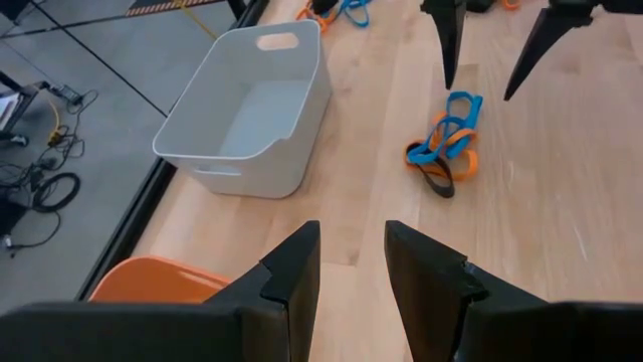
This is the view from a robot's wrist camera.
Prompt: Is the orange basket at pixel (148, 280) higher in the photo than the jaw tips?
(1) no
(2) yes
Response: 1

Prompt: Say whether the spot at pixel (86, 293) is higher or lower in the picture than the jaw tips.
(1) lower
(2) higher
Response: 1

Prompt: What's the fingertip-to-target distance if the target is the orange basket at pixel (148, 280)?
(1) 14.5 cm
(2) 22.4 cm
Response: 2

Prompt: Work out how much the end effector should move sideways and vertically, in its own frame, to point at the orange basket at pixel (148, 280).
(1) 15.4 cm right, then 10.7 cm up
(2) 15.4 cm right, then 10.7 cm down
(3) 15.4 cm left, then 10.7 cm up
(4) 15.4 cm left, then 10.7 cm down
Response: 4

